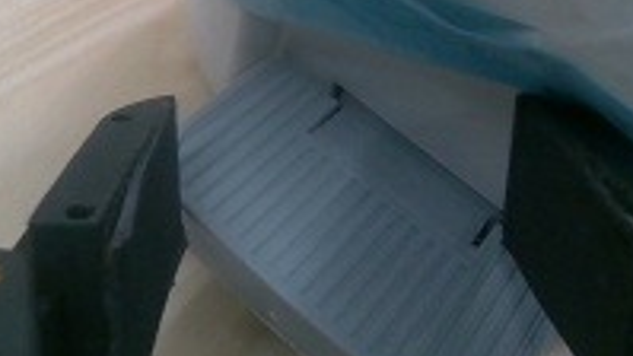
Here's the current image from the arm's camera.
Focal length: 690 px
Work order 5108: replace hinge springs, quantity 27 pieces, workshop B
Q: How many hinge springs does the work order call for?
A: The work order calls for 27 pieces.
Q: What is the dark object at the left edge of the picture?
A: It is one of the gripper's fingers.
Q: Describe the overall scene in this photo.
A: A grey, ribbed, roughly rectangular object sits between two dark gripper fingers, against something white. A translucent blue and whitish material hangs across the upper right. The surface at the left is a pale wood-like colour, and the picture is rather blurry.
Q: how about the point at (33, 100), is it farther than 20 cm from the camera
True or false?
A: false
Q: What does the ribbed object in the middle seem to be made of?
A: Grey plastic
